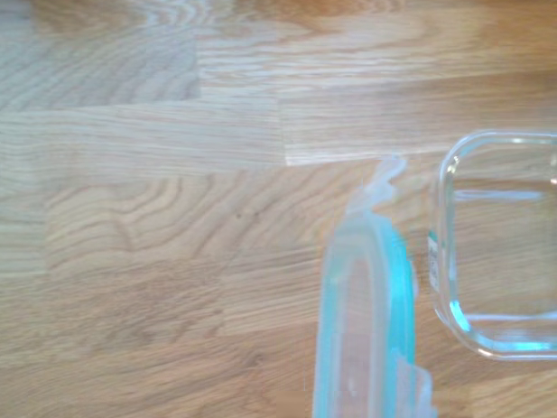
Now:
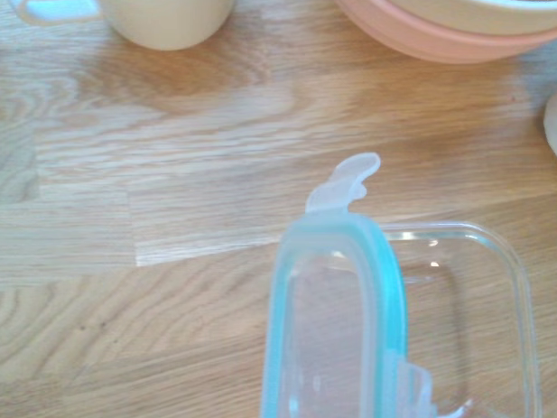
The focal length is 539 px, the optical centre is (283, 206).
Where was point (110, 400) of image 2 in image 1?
[263, 281]
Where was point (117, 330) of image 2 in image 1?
[269, 221]
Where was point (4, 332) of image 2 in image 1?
[168, 215]
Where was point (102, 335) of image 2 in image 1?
[255, 223]
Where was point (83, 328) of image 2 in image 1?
[239, 216]
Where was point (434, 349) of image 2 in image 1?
[546, 257]
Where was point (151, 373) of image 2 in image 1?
[298, 260]
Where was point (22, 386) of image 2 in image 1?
[184, 264]
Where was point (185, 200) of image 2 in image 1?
[328, 111]
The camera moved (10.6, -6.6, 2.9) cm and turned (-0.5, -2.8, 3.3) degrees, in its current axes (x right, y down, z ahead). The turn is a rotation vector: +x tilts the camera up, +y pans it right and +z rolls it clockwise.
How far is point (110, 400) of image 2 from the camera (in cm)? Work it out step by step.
Match in image 1: (263, 281)
Lens distortion: small
Corrected for the turn = (263, 281) rotated by (0.5, 2.8, -3.3) degrees = (294, 276)
Disparity in x = 294 - 110 = 184 px
Pixels from centre = 294 - 283 = 11 px
Depth = (focal length * move right - pixels from centre * move ahead) / disparity = (539 * 10.6 - 11 * 2.9) / 184 = (5713.4 - 31.9) / 184 = 5681.5 / 184 = 30.9 cm
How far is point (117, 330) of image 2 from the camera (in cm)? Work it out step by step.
Match in image 1: (269, 221)
Lens distortion: small
Corrected for the turn = (269, 221) rotated by (0.5, 2.8, -3.3) degrees = (296, 216)
Disparity in x = 296 - 117 = 179 px
Pixels from centre = 296 - 283 = 13 px
Depth = (focal length * move right - pixels from centre * move ahead) / disparity = (539 * 10.6 - 13 * 2.9) / 179 = (5713.4 - 37.7) / 179 = 5675.7 / 179 = 31.7 cm
